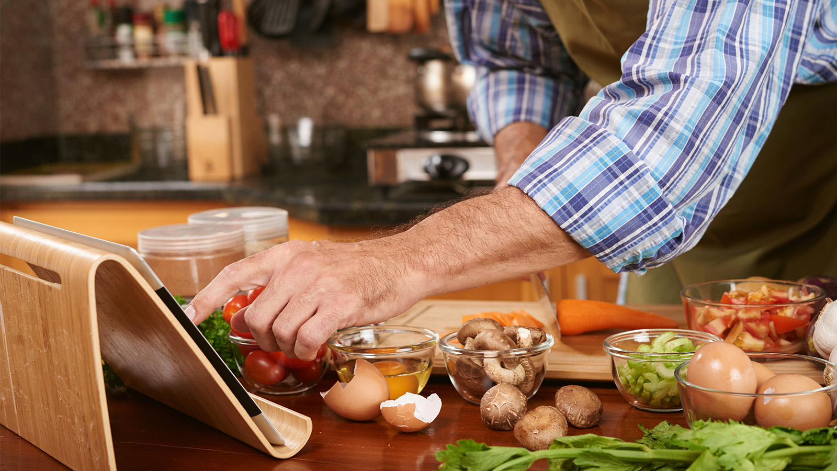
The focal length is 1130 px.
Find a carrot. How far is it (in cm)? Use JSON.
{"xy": [605, 317], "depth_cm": 113.1}
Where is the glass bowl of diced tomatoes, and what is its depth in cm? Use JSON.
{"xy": [754, 312], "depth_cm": 102.1}
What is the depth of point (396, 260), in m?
0.935
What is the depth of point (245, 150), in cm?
233.6
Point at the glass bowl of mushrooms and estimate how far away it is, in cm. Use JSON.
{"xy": [495, 357], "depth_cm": 94.8}
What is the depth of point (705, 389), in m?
0.840
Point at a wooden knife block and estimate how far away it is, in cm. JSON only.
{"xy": [228, 124], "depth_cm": 227.4}
